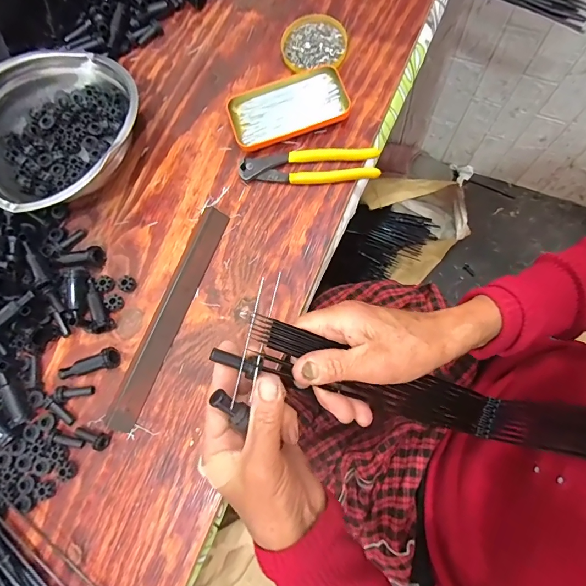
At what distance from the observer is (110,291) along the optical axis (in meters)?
0.45

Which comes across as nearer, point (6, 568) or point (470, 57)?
point (6, 568)

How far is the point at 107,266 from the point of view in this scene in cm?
46.4

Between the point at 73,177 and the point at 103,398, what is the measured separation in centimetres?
27.0

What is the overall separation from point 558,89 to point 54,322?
1.10 m

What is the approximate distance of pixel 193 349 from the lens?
429 millimetres

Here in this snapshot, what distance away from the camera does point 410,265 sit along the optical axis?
1.19 m

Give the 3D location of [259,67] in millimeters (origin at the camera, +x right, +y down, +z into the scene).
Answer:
(-44, -298, 504)

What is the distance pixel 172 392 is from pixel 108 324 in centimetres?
10.6

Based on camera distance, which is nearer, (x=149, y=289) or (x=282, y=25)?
(x=149, y=289)

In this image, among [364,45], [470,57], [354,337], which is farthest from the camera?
[470,57]

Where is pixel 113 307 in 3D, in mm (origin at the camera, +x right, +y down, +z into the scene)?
(-206, 16, 442)

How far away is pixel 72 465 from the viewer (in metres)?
0.41

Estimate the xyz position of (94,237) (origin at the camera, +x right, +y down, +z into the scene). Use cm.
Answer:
(-24.4, -6.9, 47.5)

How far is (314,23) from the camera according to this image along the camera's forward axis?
502 mm

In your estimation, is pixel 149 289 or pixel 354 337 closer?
pixel 354 337

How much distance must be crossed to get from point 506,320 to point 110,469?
418 mm

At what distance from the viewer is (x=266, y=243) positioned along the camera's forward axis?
1.467 ft

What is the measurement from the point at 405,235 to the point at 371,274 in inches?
6.07

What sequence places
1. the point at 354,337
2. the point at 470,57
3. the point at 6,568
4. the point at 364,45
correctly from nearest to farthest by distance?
1. the point at 354,337
2. the point at 6,568
3. the point at 364,45
4. the point at 470,57

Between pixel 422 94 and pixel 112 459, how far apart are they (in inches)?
43.46

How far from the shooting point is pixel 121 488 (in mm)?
407

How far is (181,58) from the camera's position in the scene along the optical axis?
518mm
